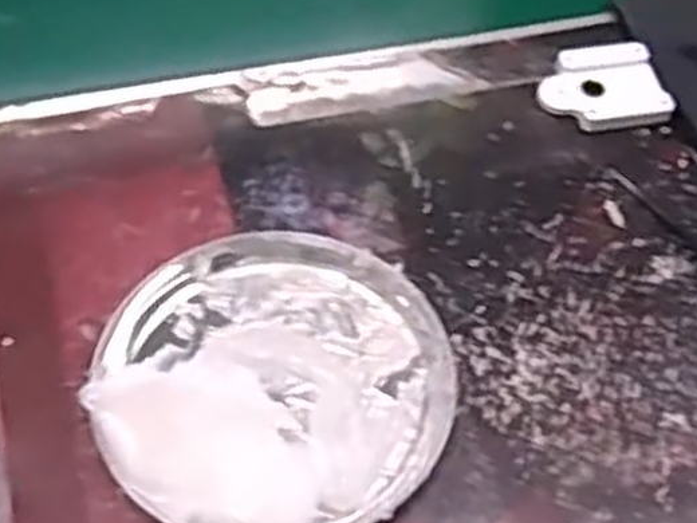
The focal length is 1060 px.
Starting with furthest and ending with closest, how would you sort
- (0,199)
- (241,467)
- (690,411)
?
(0,199) → (690,411) → (241,467)

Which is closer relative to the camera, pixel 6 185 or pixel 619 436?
pixel 619 436

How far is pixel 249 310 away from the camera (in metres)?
0.415

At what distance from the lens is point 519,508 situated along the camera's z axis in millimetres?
368

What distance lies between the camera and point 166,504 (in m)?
0.350

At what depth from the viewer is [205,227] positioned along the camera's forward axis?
43.9 cm

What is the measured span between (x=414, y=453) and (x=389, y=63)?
0.202 metres

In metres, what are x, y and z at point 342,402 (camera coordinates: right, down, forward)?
(-0.002, 0.052, 0.383)

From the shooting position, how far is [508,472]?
1.235 ft

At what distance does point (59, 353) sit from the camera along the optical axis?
399mm

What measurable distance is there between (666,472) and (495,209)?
0.430 feet

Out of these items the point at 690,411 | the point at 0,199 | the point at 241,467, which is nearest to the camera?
the point at 241,467

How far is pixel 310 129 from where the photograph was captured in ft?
1.546

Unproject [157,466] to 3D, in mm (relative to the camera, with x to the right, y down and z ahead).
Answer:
(-64, 69, 353)

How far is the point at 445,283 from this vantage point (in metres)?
0.421

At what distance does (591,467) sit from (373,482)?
0.080 m

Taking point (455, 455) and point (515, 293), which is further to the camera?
point (515, 293)

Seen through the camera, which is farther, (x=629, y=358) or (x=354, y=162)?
(x=354, y=162)

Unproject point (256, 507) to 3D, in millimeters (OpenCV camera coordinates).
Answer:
(-31, 83, 353)

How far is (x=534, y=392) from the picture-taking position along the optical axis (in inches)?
15.58

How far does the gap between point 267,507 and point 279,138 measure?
17.7cm

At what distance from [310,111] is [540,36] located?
12.2cm
